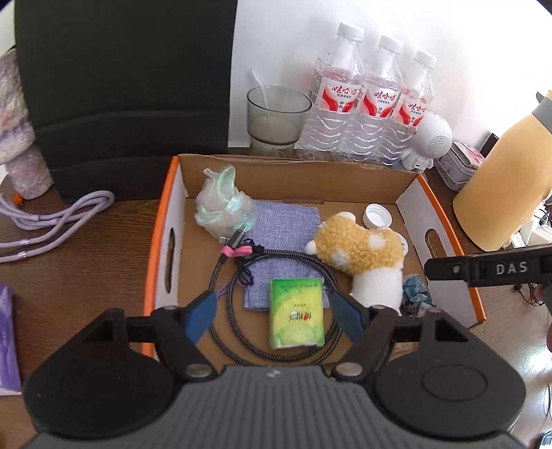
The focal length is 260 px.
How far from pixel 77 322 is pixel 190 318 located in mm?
212

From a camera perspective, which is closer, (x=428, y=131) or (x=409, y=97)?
(x=409, y=97)

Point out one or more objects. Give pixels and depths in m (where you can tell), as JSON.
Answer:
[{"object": "empty glass tumbler", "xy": [276, 121]}, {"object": "coiled lilac cord", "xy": [59, 221]}, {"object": "yellow thermos jug", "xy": [497, 187]}, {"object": "black paper shopping bag", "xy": [128, 79], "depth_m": 0.188}, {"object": "green tissue pack", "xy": [297, 318], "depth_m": 0.224}, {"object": "mottled purple vase", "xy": [17, 121]}]

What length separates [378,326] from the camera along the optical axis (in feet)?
0.27

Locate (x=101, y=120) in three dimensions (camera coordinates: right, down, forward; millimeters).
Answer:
(-189, -121, 215)

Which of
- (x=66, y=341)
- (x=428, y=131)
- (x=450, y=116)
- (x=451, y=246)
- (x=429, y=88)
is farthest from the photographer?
(x=450, y=116)

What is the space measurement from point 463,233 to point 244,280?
1.284 feet

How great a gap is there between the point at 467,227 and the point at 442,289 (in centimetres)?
18.5

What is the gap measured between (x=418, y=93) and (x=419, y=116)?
40mm

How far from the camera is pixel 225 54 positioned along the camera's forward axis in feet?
0.61

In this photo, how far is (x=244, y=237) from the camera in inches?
11.19

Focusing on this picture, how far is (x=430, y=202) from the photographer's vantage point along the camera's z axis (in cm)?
30.3

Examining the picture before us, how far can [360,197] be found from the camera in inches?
13.91

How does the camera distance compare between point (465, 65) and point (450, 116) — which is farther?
point (450, 116)

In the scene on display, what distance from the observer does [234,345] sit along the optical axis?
8.95 inches

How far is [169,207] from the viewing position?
0.23m

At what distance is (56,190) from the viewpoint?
293mm

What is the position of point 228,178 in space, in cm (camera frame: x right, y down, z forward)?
(-4.7, -5.4, 25.6)
